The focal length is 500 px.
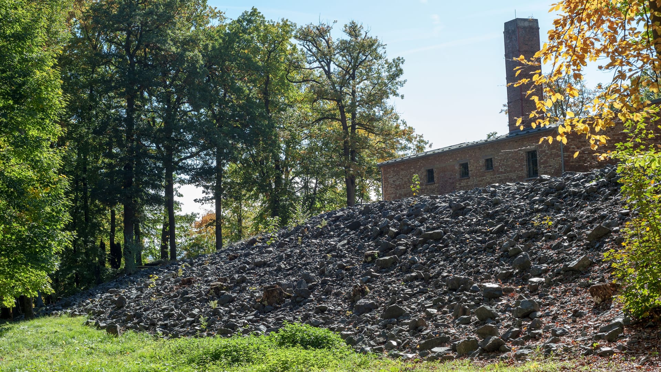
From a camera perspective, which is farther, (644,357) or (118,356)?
(118,356)

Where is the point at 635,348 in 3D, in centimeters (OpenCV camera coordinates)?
(419, 224, 693)

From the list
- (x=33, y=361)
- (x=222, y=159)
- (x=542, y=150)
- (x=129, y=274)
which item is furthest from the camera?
(x=222, y=159)

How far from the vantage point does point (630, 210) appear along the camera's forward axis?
442 inches

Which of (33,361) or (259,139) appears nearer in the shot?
(33,361)

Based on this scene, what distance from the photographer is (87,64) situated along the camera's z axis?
2983 cm

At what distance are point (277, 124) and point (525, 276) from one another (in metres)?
26.2

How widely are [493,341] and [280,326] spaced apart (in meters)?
5.65

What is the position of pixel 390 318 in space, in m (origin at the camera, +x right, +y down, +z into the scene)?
(1.31, 2.91, 11.03)

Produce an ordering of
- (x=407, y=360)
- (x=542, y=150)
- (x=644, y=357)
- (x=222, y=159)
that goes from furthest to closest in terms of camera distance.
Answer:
(x=222, y=159), (x=542, y=150), (x=407, y=360), (x=644, y=357)

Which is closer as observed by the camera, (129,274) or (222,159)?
(129,274)

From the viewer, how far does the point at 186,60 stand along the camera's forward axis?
102 feet

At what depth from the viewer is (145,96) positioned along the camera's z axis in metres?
32.4

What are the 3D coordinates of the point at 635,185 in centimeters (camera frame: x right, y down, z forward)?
(448, -1, 741)

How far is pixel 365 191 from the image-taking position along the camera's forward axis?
132 feet

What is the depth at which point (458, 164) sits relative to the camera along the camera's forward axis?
2408 cm

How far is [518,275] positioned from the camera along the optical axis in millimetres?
11008

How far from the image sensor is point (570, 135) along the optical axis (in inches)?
789

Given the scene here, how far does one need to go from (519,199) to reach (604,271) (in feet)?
18.3

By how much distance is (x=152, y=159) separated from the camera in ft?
101

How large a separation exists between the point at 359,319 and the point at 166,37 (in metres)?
24.5

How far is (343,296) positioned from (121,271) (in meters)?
22.2

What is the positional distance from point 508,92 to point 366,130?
13.4 meters
